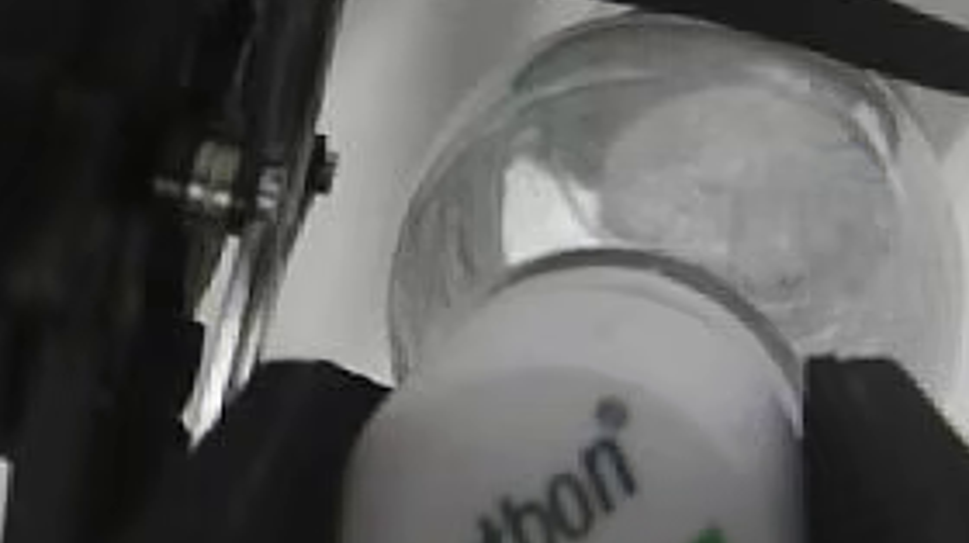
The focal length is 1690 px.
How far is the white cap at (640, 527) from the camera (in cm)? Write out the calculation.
True size ≈ 2.9 cm
Opposite edges: (344, 527), (801, 527)
Size in pixels = 801 - 344 = 457 px
Distance from the camera = focal length · true size / size in pixels = 1690 · 2.9 / 457 = 10.7 cm
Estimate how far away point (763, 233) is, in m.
0.167
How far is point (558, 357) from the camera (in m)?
0.107
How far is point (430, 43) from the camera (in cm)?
28.7
